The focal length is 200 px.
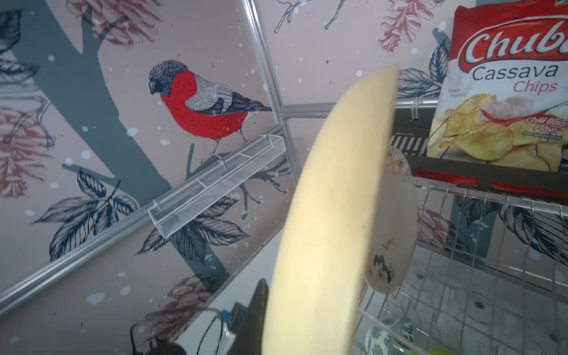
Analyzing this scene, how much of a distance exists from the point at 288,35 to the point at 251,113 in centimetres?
25.8

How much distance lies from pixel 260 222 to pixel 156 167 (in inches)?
17.34

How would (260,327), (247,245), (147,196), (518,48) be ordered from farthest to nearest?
(247,245)
(147,196)
(518,48)
(260,327)

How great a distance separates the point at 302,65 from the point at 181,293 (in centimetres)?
80.9

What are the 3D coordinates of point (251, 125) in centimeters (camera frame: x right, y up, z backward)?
(-11.5, 17.1, -73.7)

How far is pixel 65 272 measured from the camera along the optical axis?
1.469ft

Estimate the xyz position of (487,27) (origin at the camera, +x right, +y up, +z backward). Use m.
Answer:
(0.312, 0.211, -0.305)

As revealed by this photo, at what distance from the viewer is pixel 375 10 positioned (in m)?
0.45

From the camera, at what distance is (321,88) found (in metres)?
0.63

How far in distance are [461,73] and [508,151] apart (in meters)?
0.14

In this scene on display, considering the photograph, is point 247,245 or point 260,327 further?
point 247,245

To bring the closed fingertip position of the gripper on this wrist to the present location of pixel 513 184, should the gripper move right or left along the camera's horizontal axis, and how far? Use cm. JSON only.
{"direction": "right", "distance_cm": 34.6}

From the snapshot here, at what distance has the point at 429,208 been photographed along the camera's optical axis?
1.937ft

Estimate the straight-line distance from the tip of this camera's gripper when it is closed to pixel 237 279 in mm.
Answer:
711

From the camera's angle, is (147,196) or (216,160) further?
(216,160)

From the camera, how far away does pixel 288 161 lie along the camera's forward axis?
894 millimetres

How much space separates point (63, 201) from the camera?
44.8cm

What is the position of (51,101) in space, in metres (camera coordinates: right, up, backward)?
(-0.479, 0.142, -0.412)

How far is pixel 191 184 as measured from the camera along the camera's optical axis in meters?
0.59

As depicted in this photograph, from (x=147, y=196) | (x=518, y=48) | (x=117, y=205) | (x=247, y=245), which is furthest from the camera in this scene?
(x=247, y=245)

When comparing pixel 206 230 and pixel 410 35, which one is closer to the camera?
pixel 410 35

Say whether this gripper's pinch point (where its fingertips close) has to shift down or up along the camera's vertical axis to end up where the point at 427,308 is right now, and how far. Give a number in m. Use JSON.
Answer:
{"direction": "down", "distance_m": 0.260}

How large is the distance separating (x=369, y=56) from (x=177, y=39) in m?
0.51

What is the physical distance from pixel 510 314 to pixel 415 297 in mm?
179

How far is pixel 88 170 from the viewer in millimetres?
468

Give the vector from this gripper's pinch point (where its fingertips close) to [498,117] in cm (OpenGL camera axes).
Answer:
(33.6, 13.3, -21.5)

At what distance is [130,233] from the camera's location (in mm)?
545
